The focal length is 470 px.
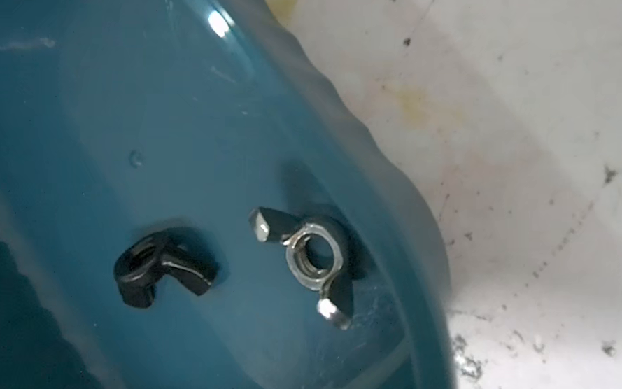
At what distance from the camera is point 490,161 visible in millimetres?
123

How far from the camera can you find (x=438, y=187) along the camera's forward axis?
131 millimetres

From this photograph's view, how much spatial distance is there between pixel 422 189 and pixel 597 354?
6.2 cm

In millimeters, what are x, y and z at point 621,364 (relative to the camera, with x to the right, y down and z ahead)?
(82, 41, 115)

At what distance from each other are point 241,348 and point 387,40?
0.105 meters

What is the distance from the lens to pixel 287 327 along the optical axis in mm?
155

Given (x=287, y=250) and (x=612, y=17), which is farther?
(x=287, y=250)

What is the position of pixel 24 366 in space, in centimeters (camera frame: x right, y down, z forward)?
(-10.2, 5.7, 18.3)

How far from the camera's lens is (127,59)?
0.550ft

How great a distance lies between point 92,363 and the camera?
193 millimetres

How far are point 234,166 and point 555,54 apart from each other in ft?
0.324

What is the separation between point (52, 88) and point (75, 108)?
13mm

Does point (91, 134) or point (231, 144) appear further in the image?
point (91, 134)

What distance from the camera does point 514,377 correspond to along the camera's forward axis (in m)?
0.128

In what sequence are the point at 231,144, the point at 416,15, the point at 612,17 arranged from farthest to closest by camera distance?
the point at 231,144 > the point at 416,15 > the point at 612,17

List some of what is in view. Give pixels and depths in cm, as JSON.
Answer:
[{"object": "silver wing nut", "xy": [314, 263], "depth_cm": 14.3}, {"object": "black wing nut", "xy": [162, 267], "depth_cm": 16.5}]

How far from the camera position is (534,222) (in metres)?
0.120

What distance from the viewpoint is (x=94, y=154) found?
0.591 ft
